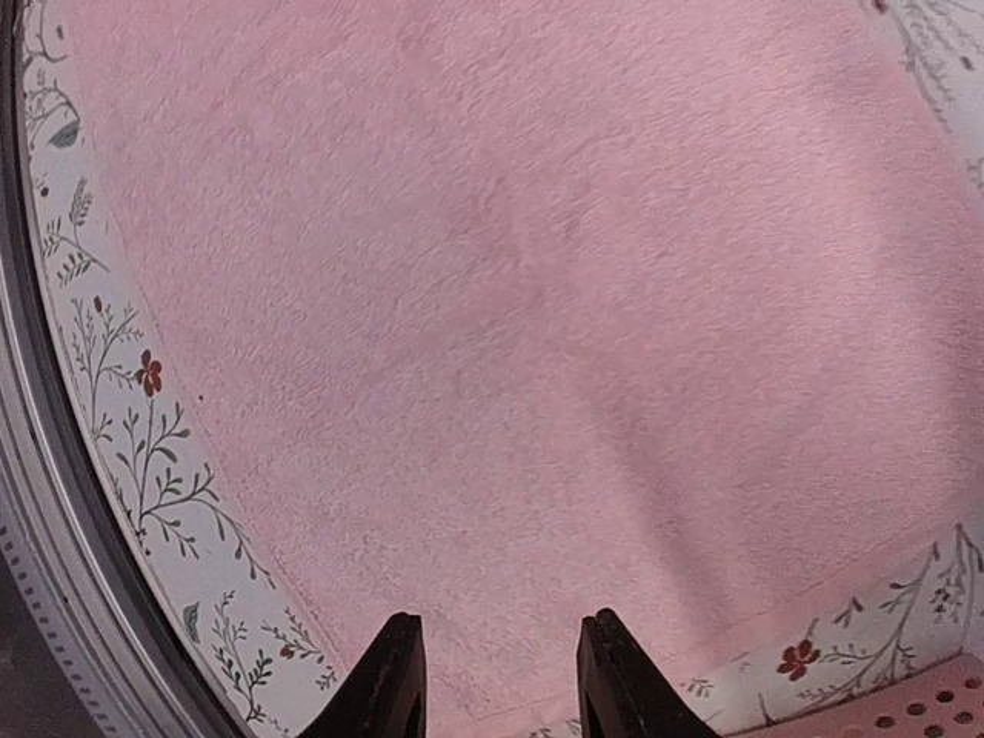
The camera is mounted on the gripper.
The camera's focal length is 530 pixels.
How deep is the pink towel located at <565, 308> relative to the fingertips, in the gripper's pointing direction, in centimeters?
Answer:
9.2
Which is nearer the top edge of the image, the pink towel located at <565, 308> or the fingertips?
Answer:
the pink towel located at <565, 308>
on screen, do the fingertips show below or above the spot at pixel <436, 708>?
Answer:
above
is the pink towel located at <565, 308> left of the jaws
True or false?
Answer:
false
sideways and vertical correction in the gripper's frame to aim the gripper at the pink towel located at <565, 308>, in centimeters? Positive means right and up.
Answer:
(2.1, 3.4)
